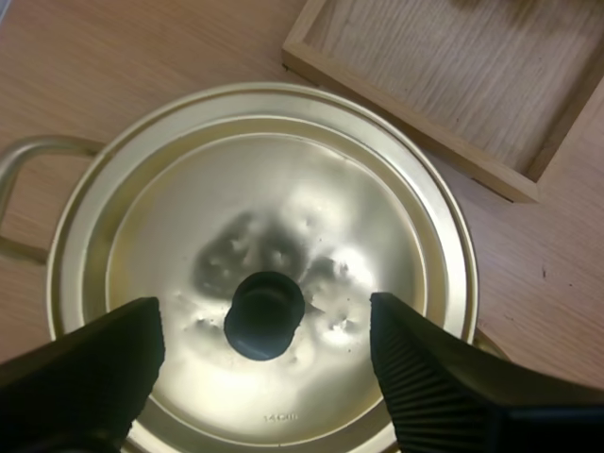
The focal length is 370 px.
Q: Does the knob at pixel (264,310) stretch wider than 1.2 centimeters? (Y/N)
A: Y.
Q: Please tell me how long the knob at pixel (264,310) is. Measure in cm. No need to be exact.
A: 3
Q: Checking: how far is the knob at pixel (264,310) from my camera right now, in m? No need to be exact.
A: 0.12
